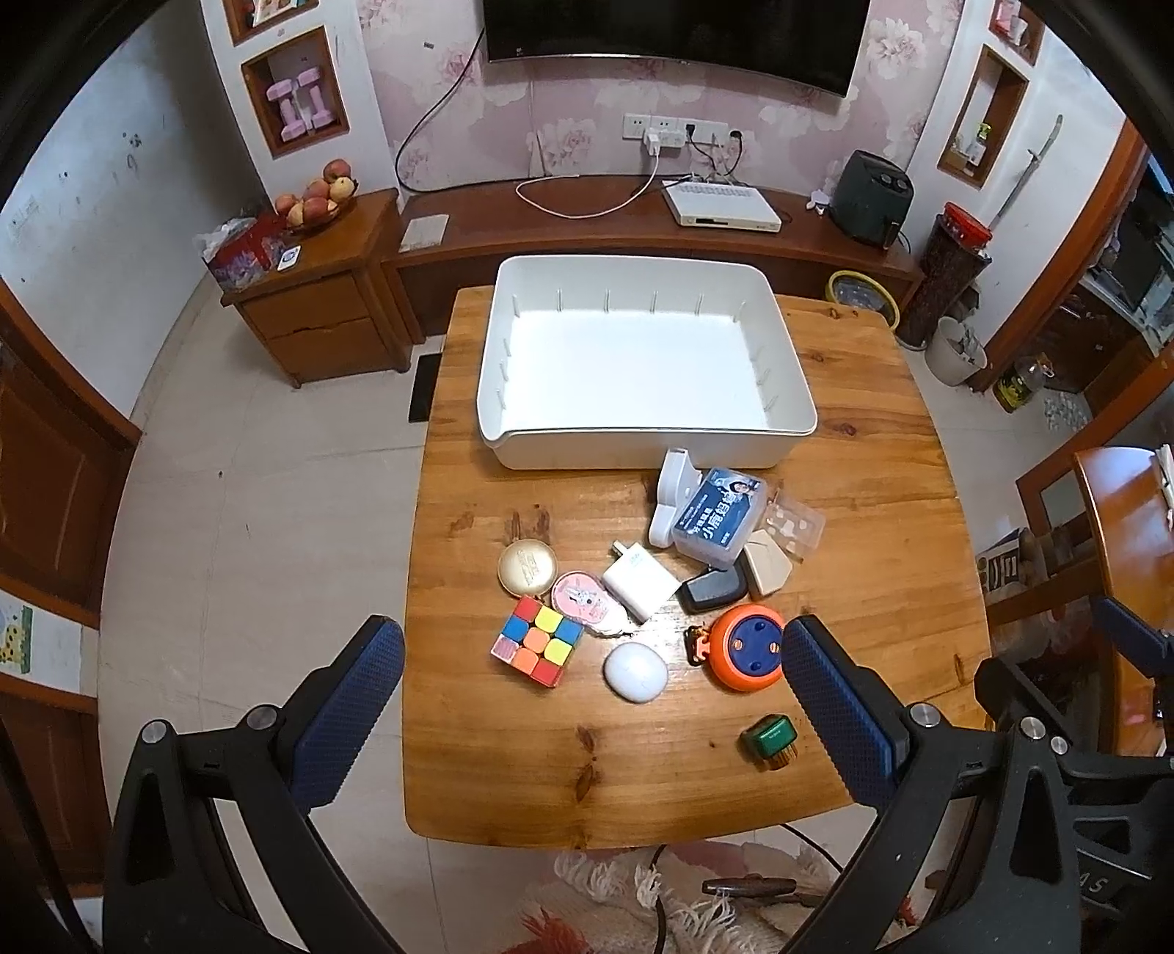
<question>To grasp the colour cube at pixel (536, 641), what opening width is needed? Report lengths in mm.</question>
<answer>I'd estimate 53 mm.</answer>
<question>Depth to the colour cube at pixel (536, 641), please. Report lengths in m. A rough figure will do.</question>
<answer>Looks like 0.33 m.</answer>
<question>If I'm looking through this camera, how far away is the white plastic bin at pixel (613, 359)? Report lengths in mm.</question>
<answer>I'd say 502 mm.</answer>
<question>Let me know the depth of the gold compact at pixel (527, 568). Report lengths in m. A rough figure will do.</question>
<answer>I'd estimate 0.39 m.</answer>
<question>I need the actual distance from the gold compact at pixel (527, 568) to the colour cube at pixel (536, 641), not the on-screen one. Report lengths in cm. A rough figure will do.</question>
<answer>I get 8 cm.</answer>
